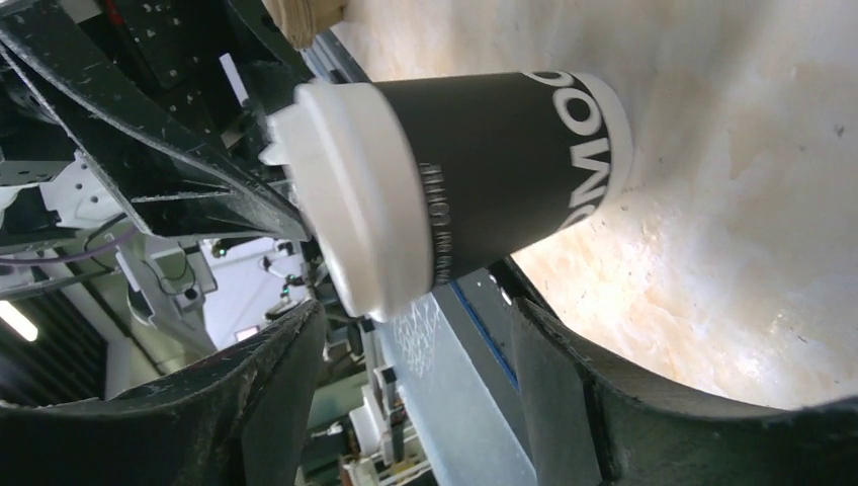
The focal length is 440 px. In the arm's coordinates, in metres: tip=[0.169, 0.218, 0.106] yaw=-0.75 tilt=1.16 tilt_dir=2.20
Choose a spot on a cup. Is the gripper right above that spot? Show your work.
Cup: pixel (445, 167)
Spot straight below the gripper: (417, 306)
Gap right in the image ≈ -0.009 m (as if seen from straight overhead; perspective puts the point's pixel right of the landing spot)
Gap up in the image ≈ 0.046 m
Image right, in the arm's axes = (cos(yaw), sin(yaw)) = (cos(-0.75), sin(-0.75)) = (0.732, -0.682)
Image up, in the arm's axes = (-sin(yaw), cos(yaw)) = (0.682, 0.732)
Move = gap right * image right + gap up * image up = -0.009 * (0.732, -0.682) + 0.046 * (0.682, 0.732) = (0.025, 0.040) m
Goal = tip + move = (0.169, 0.218) + (0.025, 0.040) = (0.194, 0.258) m
Length of the move = sqrt(0.025^2 + 0.040^2) = 0.047 m
Lined up (within 0.02 m)? 0.047 >= 0.02, so no
